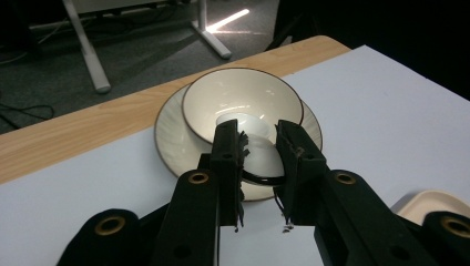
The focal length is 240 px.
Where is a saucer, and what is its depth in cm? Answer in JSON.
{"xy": [180, 144], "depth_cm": 25.9}
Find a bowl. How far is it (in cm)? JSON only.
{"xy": [232, 91], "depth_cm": 26.6}
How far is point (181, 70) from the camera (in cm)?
144.8
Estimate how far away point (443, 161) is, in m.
0.294
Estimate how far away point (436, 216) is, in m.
0.059
